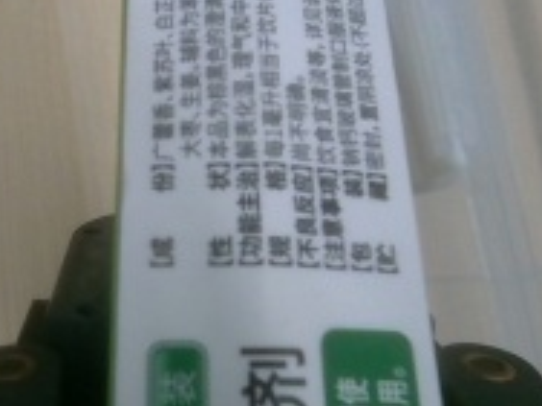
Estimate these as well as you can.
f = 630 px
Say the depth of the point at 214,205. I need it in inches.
I'd estimate 2.8 in.

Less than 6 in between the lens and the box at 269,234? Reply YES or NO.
YES

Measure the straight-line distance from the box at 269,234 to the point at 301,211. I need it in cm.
Around 0.5 cm.

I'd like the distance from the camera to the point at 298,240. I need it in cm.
I'd say 7.2 cm.

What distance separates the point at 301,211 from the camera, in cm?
Its depth is about 7.3 cm.

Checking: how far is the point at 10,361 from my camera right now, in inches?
It's about 2.8 in away.

